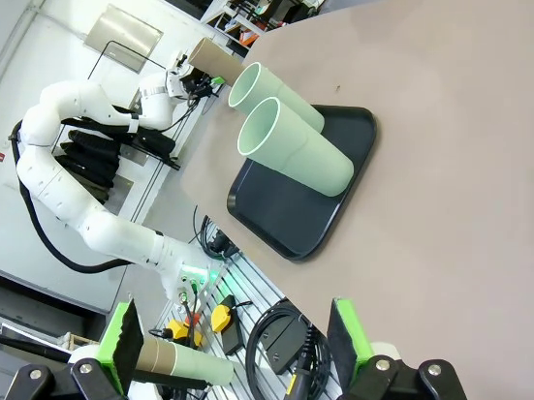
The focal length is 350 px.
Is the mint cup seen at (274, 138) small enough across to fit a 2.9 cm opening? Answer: Nope
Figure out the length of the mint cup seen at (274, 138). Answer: 17.1 cm
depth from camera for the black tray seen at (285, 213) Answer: 59.8 cm
